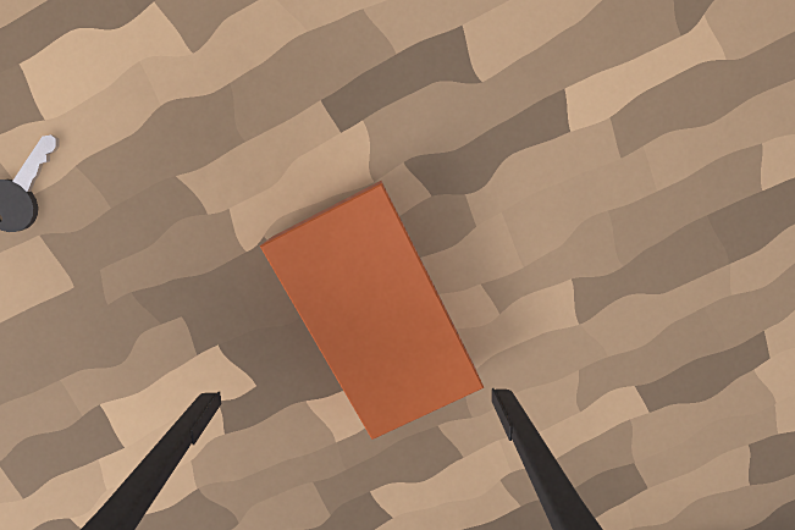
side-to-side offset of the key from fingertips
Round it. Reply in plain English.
Something like 16 cm left.
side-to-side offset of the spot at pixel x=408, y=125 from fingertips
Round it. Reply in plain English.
Something like 2 cm right.
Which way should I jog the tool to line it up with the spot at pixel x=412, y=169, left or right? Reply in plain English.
My answer: right.
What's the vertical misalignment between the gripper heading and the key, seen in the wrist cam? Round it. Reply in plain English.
Target offset 7 cm up.
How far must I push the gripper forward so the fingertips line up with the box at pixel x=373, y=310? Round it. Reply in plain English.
I'd say 6 cm.
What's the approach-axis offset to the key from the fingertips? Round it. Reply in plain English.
Approx. 8 cm.
